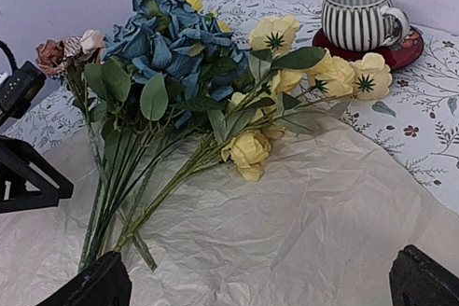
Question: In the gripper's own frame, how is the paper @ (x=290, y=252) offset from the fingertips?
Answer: Right 27 mm; down 120 mm; forward 105 mm.

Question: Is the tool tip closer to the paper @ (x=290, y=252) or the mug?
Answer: The paper.

